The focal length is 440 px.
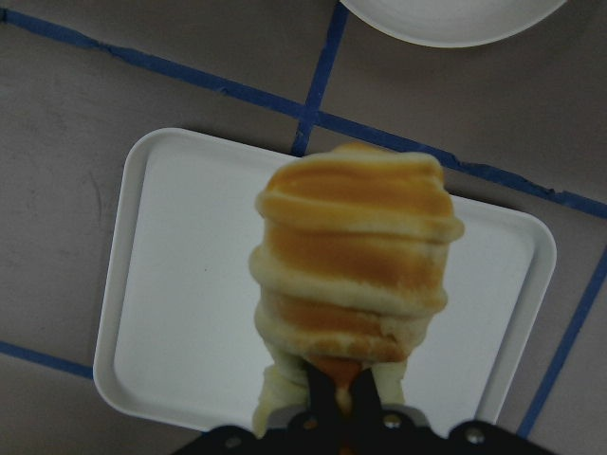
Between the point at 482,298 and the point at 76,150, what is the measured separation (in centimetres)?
31.1

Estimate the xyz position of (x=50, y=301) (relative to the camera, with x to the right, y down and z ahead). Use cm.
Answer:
(-19.2, 5.6, 33.2)

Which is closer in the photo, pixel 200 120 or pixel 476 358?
pixel 200 120

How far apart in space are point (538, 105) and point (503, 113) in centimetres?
2.4

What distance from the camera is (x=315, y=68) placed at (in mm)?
297

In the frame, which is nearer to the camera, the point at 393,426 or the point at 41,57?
the point at 393,426

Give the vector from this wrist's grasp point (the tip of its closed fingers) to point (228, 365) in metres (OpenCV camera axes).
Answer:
(-0.071, 0.048, 0.178)

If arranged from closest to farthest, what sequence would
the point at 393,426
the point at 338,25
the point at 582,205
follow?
1. the point at 393,426
2. the point at 338,25
3. the point at 582,205

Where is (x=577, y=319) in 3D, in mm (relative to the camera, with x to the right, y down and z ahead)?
(204, 69, 330)

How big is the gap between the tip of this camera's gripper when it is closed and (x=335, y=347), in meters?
0.040

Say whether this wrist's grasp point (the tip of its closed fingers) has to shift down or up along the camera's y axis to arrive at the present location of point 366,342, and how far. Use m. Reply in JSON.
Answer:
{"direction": "up", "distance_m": 0.024}

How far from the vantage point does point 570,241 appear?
31.9 cm

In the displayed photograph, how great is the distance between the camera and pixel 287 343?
131 millimetres

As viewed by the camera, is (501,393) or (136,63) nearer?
(136,63)

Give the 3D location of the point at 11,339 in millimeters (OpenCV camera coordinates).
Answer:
(-227, 87, 339)

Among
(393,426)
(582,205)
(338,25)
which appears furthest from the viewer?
(582,205)

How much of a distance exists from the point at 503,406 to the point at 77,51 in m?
0.406

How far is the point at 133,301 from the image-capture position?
0.329 meters

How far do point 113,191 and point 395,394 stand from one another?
256 millimetres

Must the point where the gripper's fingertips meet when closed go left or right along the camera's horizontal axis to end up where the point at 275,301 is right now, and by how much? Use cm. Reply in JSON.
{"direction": "left", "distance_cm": 2.1}

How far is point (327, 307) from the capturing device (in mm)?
129

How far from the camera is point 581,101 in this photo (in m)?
0.299

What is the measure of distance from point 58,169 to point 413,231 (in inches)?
11.05

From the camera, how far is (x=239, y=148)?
0.993 feet

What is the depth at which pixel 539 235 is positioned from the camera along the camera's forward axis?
1.030 feet

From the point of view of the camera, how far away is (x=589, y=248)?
320 millimetres

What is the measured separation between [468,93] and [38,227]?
0.319 metres
